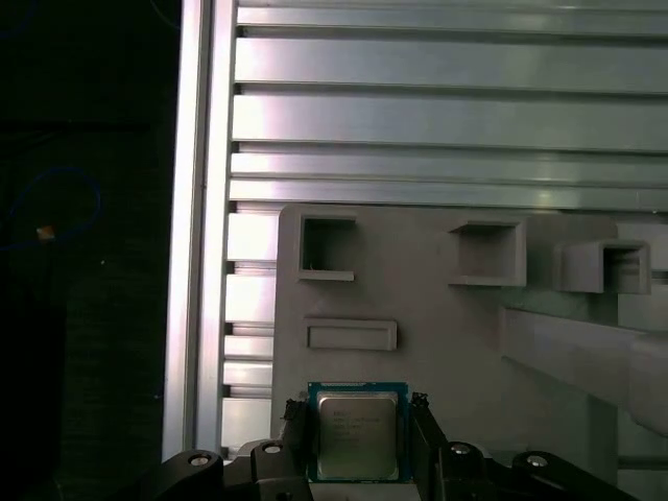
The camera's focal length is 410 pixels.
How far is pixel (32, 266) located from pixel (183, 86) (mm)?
approximately 1120 mm

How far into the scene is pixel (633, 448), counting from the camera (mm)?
approximately 263 mm

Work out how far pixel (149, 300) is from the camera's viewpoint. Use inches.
approximately 43.7 in

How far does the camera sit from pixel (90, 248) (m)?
approximately 1.121 m

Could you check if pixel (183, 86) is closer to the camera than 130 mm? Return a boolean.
false

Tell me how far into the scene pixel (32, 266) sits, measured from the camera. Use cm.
approximately 111.7 cm

